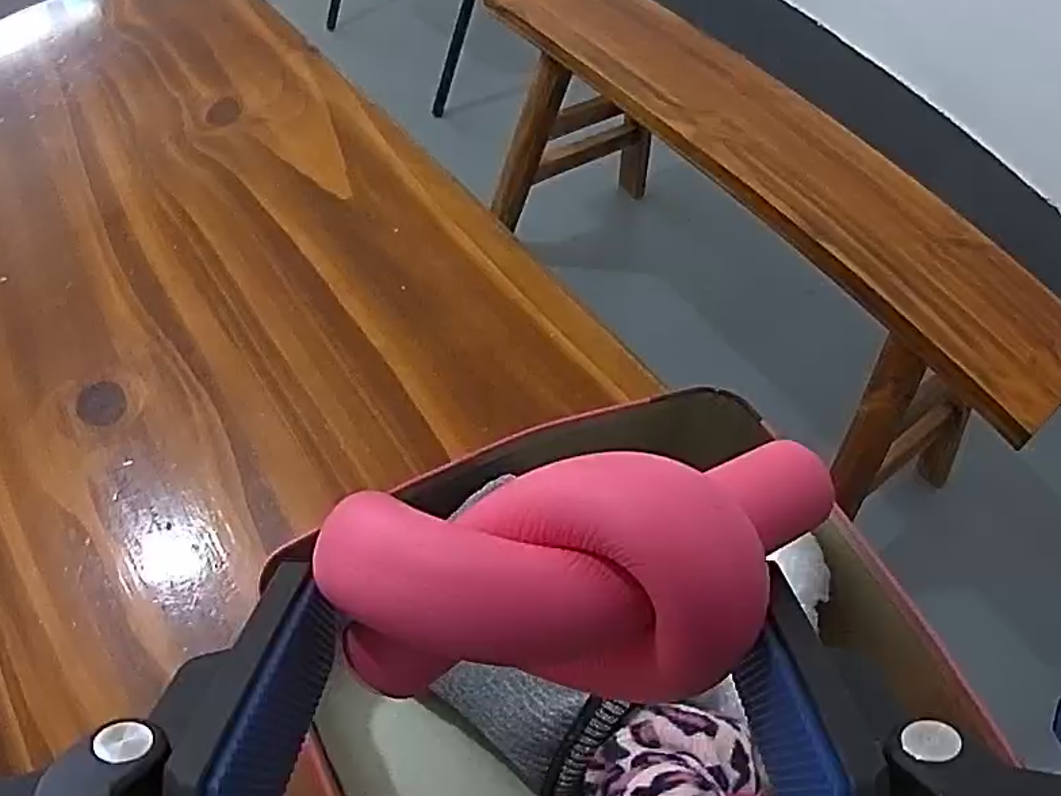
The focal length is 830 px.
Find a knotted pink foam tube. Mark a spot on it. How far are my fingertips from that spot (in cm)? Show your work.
Where the fingertips would meet: at (528, 579), depth: about 13.1 cm
Knotted pink foam tube: at (609, 574), depth: about 9.9 cm
Ahead = object depth - fingertip depth = 9.9 - 13.1 = -3.2 cm
Right of the fingertips: about 1.0 cm
Down from the fingertips: about -0.9 cm
Straight-line distance = sqrt(ahead^2 + right^2 + down^2) = sqrt((-3.2)^2 + 1.0^2 + (-0.9)^2) = 3.5 cm
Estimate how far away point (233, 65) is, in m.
0.51
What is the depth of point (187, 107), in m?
0.48
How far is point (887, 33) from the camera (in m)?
1.43
